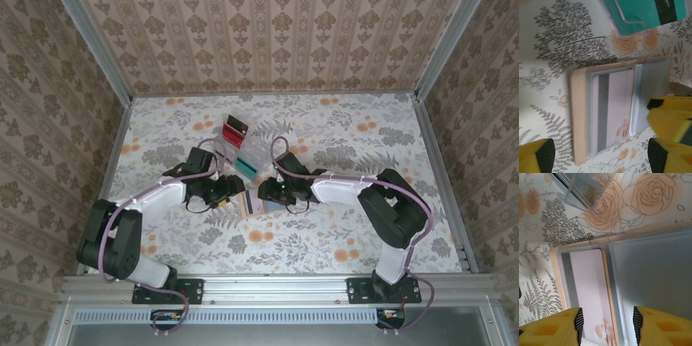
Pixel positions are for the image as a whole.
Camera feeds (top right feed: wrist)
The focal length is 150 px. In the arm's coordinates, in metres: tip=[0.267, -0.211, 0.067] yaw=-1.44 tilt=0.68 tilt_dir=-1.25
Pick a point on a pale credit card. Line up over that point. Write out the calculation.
Pale credit card: pixel (614, 110)
Where the gripper would land: (564, 114)
Offset right in the picture ≈ 0.051 m
Offset up in the picture ≈ -0.008 m (as if seen from straight overhead; perspective puts the point's pixel above the landing spot)
Picture right, in the arm's axes = (cos(yaw), sin(yaw)) = (cos(-1.44), sin(-1.44)) = (0.130, -0.991)
Picture up, in the arm's axes = (-sin(yaw), cos(yaw)) = (0.991, 0.130)
Move = offset right * picture right + offset up * picture up = 0.051 * (0.130, -0.991) + (-0.008) * (0.991, 0.130) = (-0.001, -0.052) m
Target = tip + move = (0.267, -0.211) + (-0.001, -0.052) = (0.266, -0.263) m
Length of the move = sqrt((-0.001)^2 + (-0.052)^2) = 0.052 m
Lined up already (within 0.02 m)? 0.052 >= 0.02, so no
